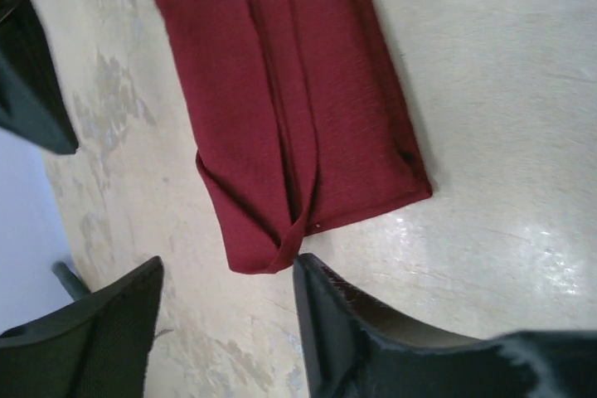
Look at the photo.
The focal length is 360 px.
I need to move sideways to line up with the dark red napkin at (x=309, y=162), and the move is 4.3 centimetres to the right.
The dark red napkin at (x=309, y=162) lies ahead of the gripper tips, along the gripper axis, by 8.5 centimetres.
